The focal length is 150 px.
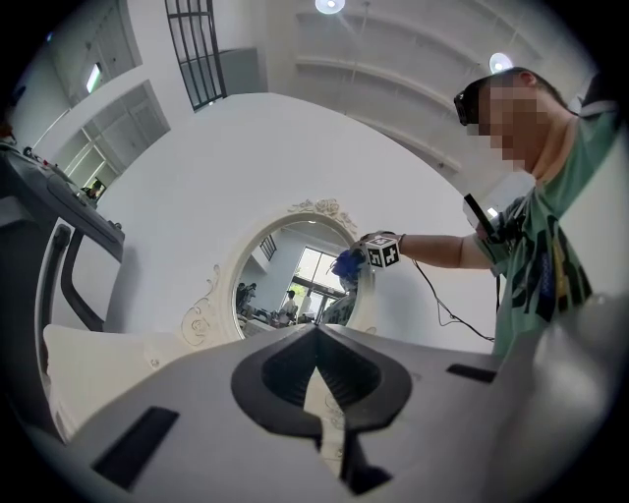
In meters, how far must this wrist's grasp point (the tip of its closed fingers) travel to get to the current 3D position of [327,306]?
0.446

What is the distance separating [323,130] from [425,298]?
1374 mm

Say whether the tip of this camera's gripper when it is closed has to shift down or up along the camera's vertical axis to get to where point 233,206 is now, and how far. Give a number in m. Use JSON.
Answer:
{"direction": "up", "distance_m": 0.267}

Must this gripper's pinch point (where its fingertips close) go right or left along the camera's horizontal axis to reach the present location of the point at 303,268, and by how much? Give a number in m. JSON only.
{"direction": "left", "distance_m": 0.052}

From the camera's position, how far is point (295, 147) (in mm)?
877

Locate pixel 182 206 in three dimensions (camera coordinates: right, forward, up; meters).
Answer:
(-0.716, 0.630, 0.244)

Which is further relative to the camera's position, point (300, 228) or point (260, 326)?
point (300, 228)

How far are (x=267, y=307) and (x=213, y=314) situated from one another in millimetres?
194

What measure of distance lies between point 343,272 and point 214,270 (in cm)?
48.0

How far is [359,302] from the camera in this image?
498 millimetres

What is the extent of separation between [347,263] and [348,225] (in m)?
0.172

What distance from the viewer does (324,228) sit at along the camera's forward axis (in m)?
0.649

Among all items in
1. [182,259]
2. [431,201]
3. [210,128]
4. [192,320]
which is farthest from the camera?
[210,128]

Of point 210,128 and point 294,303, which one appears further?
point 210,128

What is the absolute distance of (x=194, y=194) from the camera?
667 millimetres

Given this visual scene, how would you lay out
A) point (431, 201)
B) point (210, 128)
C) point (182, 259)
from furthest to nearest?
point (210, 128) → point (431, 201) → point (182, 259)

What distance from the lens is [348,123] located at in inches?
46.15

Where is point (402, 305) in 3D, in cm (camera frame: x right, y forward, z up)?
(34.4, 51.2, -21.0)

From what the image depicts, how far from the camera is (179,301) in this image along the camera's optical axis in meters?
0.449

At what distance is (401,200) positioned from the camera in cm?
74.9

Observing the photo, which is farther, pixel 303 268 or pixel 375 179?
pixel 375 179

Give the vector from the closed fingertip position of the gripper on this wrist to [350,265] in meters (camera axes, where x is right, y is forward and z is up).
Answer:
(0.120, 0.405, 0.003)

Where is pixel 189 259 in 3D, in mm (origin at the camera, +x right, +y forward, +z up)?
(-531, 519, -35)

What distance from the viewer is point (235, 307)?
0.484 metres

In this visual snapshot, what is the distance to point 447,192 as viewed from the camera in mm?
889

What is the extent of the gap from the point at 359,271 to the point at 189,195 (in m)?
0.964

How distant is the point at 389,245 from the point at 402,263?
0.296 m
